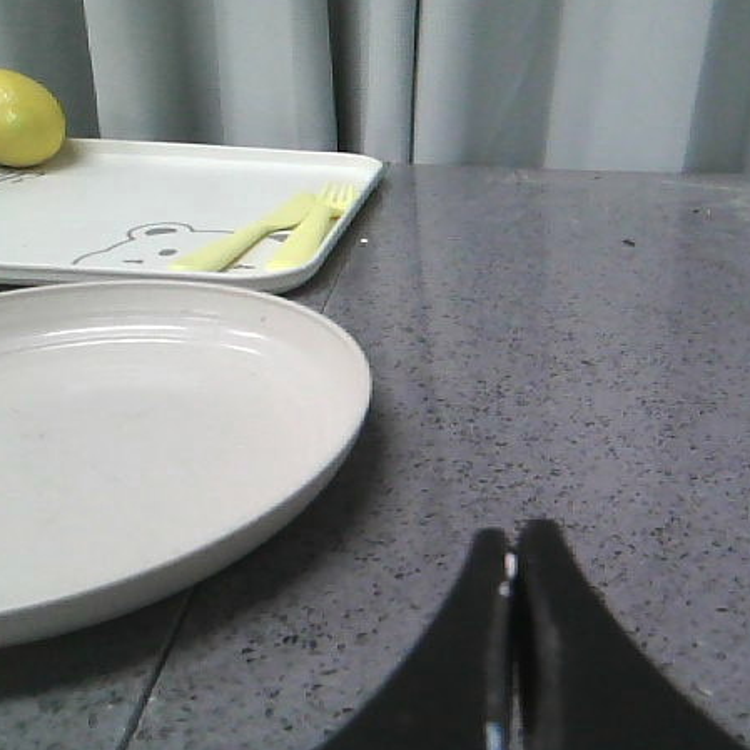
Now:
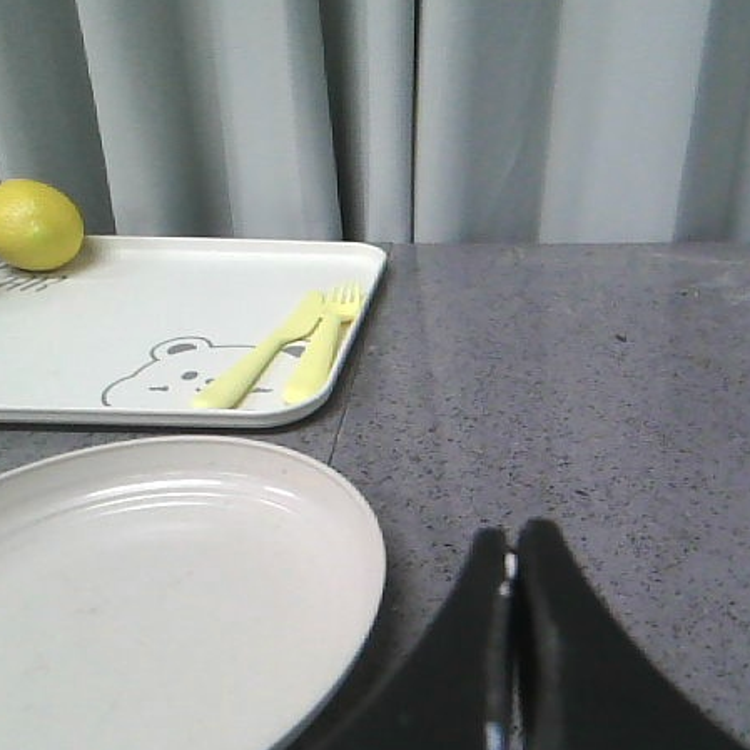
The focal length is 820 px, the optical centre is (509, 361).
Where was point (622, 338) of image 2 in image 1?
[630, 242]
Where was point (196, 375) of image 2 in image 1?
[174, 252]
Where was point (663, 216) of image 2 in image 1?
[674, 144]
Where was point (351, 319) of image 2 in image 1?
[342, 213]
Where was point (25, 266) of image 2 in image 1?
[2, 160]
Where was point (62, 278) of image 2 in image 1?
[40, 174]
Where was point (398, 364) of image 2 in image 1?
[392, 255]
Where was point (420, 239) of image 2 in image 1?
[419, 161]
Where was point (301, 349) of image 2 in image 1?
[287, 236]
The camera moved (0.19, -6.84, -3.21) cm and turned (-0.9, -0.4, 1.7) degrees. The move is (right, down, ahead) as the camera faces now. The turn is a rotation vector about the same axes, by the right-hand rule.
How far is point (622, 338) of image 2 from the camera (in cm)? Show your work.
In image 1: (630, 242)
Lens distortion: small
With the camera's turn undone = (630, 242) rotated by (0.9, 0.4, -1.7) degrees = (632, 225)
Shift in y = 225 - 338 = -113 px
Pixels from centre = 225 - 361 = -136 px
Depth = (focal length * move down - pixels from centre * move ahead) / shift = (820 * (-6.84) - (-136) * (-3.21)) / (-113) = (-5608.8 - 436.56) / (-113) = -6045.36 / (-113) = 53.5 cm
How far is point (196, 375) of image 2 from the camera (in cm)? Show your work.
In image 1: (174, 252)
Lens distortion: small
With the camera's turn undone = (174, 252) rotated by (0.9, 0.4, -1.7) degrees = (177, 249)
Shift in y = 249 - 375 = -126 px
Pixels from centre = 249 - 361 = -112 px
Depth = (focal length * move down - pixels from centre * move ahead) / shift = (820 * (-6.84) - (-112) * (-3.21)) / (-126) = (-5608.8 - 359.52) / (-126) = -5968.32 / (-126) = 47.4 cm
